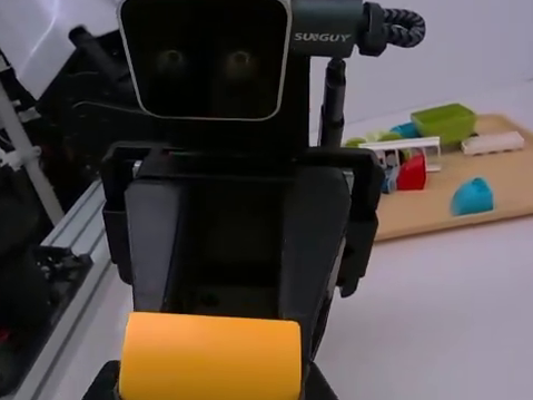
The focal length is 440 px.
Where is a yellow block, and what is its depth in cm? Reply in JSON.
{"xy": [209, 386], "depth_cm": 7.3}
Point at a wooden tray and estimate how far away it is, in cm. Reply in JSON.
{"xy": [523, 177], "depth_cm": 47.6}
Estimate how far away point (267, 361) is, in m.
0.074
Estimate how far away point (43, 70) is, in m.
0.235
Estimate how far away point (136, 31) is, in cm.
10.4
